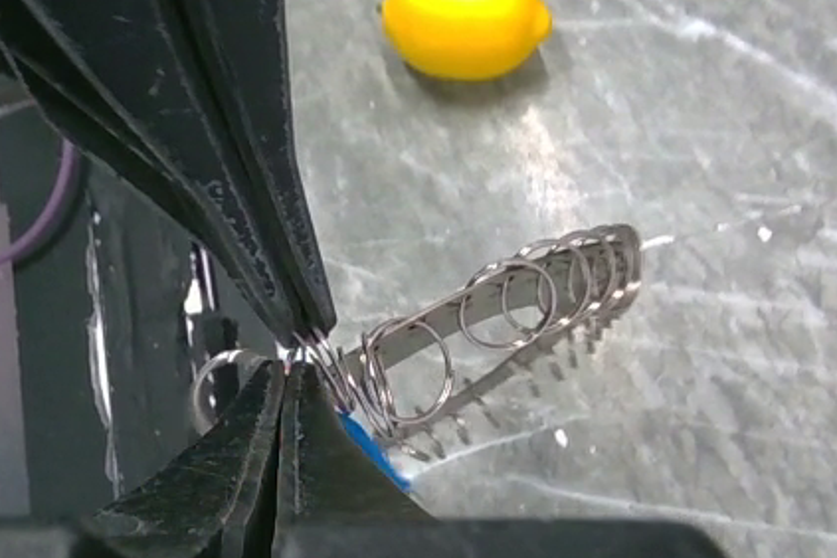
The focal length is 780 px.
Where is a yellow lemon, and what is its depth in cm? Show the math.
Position in the image: (464, 10)
Edge pixels: (382, 14), (551, 14)
Span in pixels = 551 - 382 = 169 px
Physical span ~ 8.8 cm
Distance = focal length * physical span / span in pixels = 780 * 8.8 / 169 = 40.6 cm
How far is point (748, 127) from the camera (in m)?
0.398
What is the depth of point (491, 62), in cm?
40.8
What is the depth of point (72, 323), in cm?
46.0
